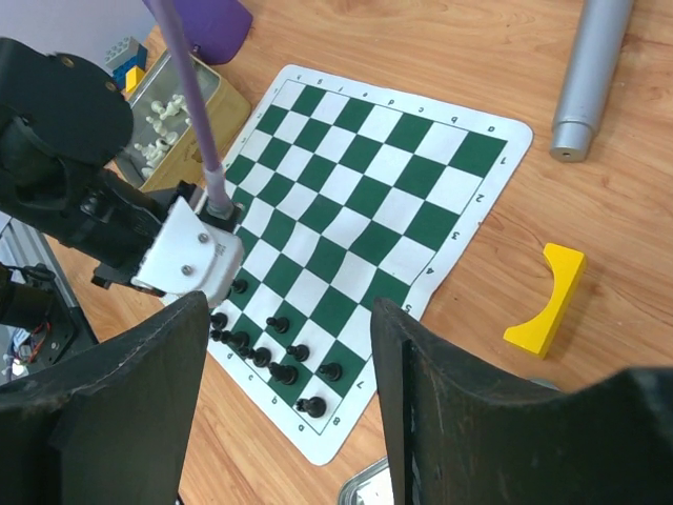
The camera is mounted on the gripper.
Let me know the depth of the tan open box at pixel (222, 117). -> About 55.3 cm.
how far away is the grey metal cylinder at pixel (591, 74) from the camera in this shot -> About 34.6 cm.
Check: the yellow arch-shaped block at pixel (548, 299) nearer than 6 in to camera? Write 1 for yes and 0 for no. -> 0
